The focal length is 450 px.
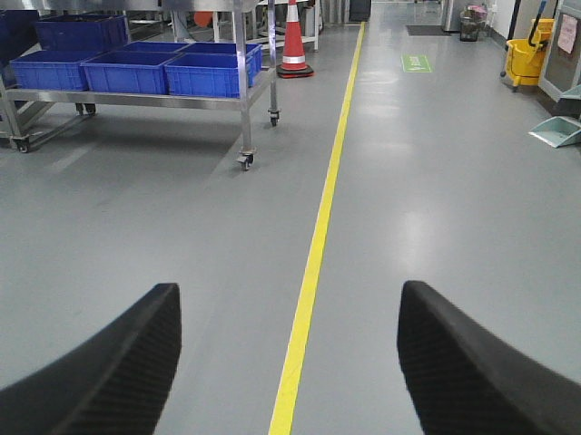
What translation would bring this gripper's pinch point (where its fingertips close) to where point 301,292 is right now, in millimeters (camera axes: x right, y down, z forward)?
(47, 304, 1547)

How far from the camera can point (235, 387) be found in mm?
1288

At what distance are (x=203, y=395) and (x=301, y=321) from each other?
0.412 meters

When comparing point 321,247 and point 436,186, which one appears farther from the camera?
point 436,186

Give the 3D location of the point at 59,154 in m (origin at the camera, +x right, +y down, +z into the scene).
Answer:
(-1.447, -0.306, 2.851)

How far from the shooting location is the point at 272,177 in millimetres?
2586

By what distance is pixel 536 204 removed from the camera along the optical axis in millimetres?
2212

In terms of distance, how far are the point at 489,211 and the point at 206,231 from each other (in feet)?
4.397

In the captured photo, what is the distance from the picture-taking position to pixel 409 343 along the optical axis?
0.110 metres

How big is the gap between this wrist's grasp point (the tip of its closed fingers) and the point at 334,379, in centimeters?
128.7

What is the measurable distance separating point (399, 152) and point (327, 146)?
0.474 meters

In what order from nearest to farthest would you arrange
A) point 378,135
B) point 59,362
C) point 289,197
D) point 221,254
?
1. point 59,362
2. point 221,254
3. point 289,197
4. point 378,135

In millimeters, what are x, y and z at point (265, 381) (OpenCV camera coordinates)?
(-69, 518, 1306)

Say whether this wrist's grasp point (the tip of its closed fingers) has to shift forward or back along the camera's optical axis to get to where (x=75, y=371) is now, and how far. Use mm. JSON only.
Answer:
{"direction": "back", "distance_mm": 43}

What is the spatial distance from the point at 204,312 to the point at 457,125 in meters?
2.449

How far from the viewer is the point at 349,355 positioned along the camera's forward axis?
138.7 centimetres

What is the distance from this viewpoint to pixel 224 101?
2.488 m

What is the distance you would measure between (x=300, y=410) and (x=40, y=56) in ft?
8.417

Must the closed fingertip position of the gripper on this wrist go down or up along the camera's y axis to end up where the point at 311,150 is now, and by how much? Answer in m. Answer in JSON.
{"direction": "up", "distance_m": 0.371}

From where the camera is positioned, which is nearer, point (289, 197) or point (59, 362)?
point (59, 362)

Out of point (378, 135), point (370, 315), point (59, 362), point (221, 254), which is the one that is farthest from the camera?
point (378, 135)

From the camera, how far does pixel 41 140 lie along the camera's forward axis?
3.024 meters

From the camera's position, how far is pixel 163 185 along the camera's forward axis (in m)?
2.477

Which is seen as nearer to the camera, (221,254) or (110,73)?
(221,254)

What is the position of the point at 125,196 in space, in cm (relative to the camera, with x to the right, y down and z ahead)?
(-85.8, -3.5, 236.5)

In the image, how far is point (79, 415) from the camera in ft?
0.213

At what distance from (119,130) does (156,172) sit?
827 mm
